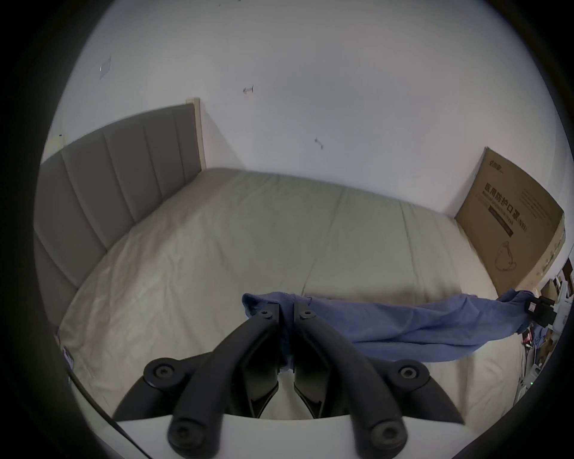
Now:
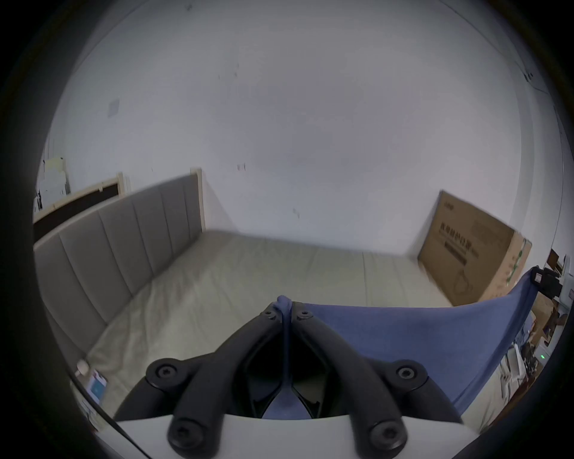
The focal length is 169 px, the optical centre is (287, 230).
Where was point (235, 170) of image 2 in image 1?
[240, 94]
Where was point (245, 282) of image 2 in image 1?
[246, 226]
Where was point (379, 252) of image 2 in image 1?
[416, 205]
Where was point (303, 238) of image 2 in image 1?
[326, 176]
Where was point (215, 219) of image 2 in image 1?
[217, 156]
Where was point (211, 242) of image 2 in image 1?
[209, 180]
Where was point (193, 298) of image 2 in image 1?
[172, 249]
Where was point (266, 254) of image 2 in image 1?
[278, 192]
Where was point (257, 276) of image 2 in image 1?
[264, 217]
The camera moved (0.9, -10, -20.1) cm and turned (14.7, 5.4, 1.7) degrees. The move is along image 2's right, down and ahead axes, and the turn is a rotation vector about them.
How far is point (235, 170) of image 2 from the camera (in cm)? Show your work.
Same point in image 1: (240, 94)
Lens distortion: too large to triangulate
Depth by eye ≈ 88.5 cm
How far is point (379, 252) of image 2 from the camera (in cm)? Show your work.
Same point in image 1: (416, 205)
Lens distortion: too large to triangulate
Depth by eye ≈ 99.2 cm
